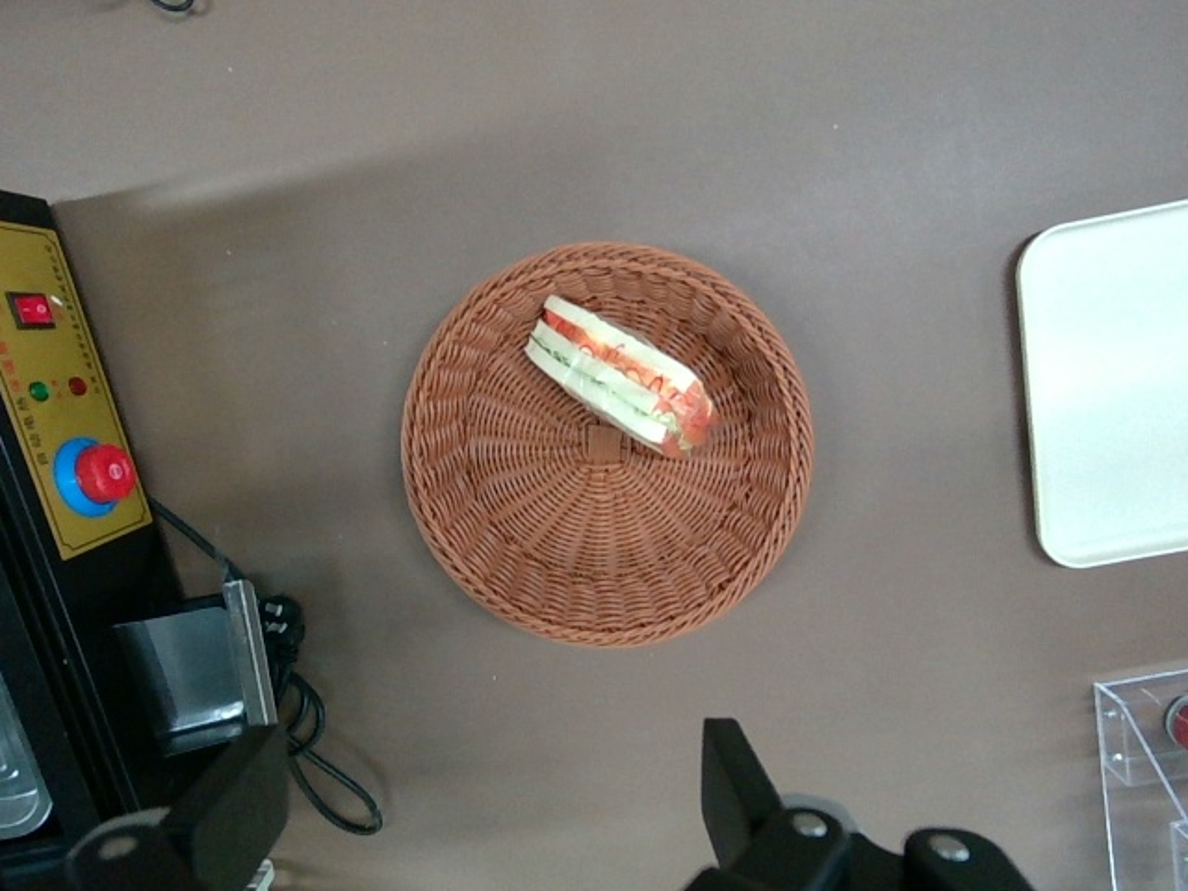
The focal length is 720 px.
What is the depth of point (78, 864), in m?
0.10
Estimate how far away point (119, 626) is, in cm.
50.7
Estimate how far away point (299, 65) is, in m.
0.52
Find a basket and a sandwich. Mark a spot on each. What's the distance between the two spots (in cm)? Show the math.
Basket: pixel (483, 557), depth ≈ 55.1 cm
Sandwich: pixel (622, 374), depth ≈ 45.6 cm
Gap in the image plane ≈ 16.6 cm
Depth gap = 55.1 - 45.6 = 9.5 cm
Distance = √(gap in the image plane² + depth gap²) = √(16.6² + 9.5²) = 19.1 cm
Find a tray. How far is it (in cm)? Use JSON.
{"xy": [1114, 400], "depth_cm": 54.7}
